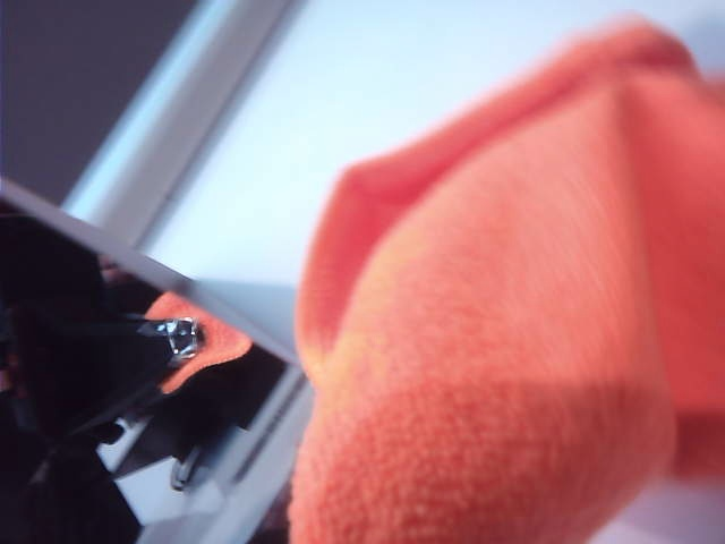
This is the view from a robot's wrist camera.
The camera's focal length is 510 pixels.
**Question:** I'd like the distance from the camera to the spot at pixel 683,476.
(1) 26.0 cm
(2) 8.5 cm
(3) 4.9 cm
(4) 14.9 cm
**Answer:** (4)

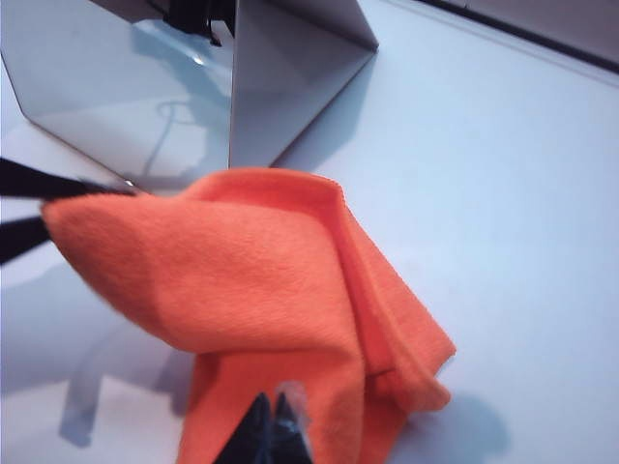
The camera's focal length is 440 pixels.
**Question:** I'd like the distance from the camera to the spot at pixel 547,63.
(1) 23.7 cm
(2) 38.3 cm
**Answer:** (2)

